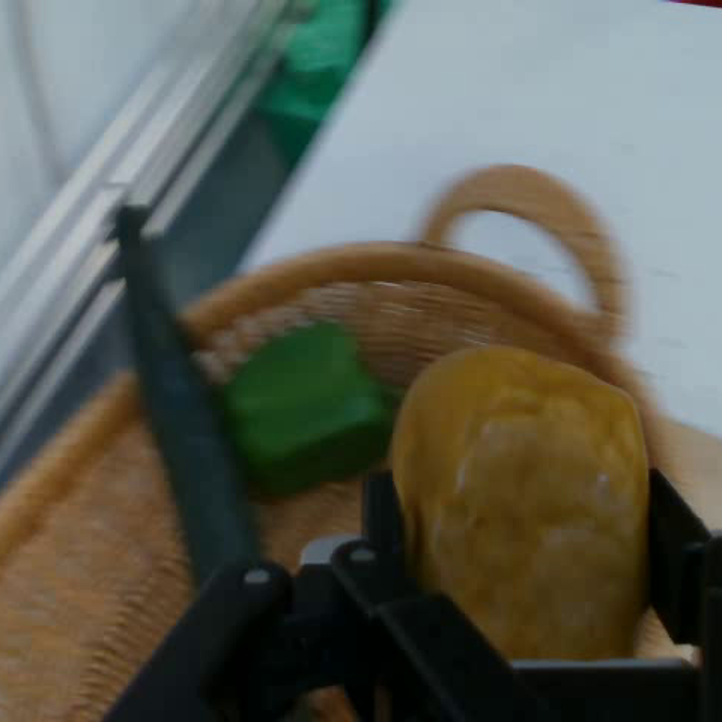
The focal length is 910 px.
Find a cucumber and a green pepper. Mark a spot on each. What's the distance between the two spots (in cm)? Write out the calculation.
Cucumber: pixel (188, 450), depth ≈ 40.4 cm
Green pepper: pixel (300, 411), depth ≈ 42.1 cm
Gap across the image ≈ 5.1 cm
Depth gap = 42.1 − 40.4 = 1.7 cm
Total distance = √(gap across the image² + depth gap²) = √(5.1² + 1.7²) = 5.4 cm
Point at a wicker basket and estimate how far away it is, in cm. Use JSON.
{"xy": [30, 602], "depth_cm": 42.7}
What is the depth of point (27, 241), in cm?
62.0
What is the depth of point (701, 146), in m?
0.556
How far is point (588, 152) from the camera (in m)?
0.574
